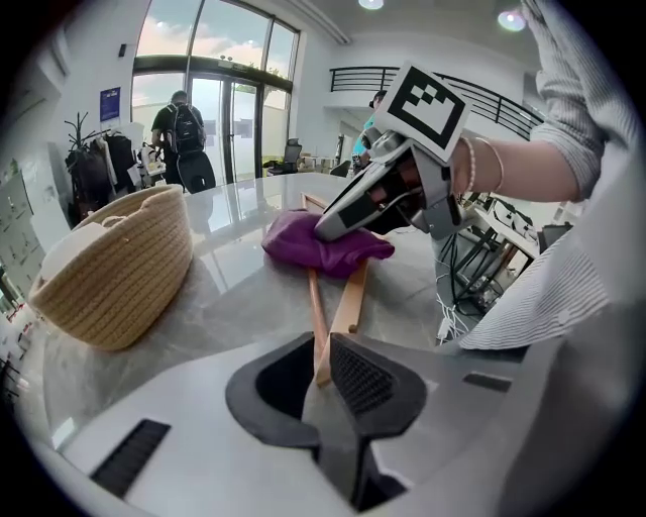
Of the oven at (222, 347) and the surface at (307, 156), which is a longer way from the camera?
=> not in the image
How much distance separates the camera from the surface at (341, 131)?
=> about 436.6 cm
Depth to the cloth at (317, 244), please.
=> about 17.4 cm
